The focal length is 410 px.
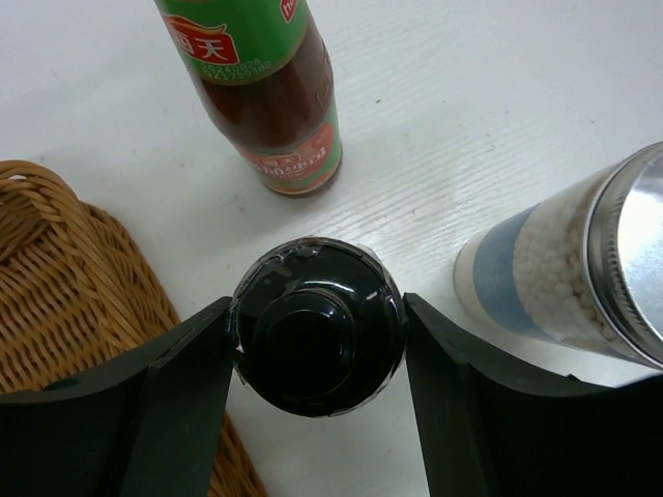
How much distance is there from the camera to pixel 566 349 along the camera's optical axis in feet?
0.748

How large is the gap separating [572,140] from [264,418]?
9.63 inches

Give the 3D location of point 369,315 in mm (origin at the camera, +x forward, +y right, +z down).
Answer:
(115, 10, 18)

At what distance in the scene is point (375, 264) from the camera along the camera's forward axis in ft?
0.417

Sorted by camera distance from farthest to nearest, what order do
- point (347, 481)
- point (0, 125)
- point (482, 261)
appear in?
1. point (0, 125)
2. point (347, 481)
3. point (482, 261)

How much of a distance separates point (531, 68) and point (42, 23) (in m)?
0.322

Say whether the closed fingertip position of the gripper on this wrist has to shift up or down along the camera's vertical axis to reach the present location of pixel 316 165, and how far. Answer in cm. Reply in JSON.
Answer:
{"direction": "up", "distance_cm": 6.1}

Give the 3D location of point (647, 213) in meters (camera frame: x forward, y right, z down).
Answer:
(0.091, 0.071, -0.009)

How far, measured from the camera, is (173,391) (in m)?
0.089

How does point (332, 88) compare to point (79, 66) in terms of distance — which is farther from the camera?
point (79, 66)

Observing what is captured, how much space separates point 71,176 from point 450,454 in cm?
27.3

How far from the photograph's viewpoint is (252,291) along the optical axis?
0.121 m

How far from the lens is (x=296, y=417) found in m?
0.232

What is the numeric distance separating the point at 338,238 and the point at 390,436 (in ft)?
0.382

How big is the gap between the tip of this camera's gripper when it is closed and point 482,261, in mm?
80

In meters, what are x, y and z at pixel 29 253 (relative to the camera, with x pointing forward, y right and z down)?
(0.239, -0.180, 0.001)

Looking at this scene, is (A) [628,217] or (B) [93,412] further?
(A) [628,217]

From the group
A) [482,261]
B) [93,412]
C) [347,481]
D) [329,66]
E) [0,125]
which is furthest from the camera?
[0,125]

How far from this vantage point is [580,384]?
69mm

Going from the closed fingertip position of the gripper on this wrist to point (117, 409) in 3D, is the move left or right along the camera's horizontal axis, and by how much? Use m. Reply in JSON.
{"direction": "left", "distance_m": 0.031}

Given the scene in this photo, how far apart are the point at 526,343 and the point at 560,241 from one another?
0.134 meters

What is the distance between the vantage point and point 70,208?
0.623 ft

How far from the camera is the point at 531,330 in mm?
152

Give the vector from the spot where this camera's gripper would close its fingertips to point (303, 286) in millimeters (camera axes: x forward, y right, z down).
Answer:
(-33, -4, -10)

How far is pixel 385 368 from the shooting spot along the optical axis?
0.117m

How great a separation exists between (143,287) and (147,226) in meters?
0.046

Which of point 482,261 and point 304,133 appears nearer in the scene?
point 304,133
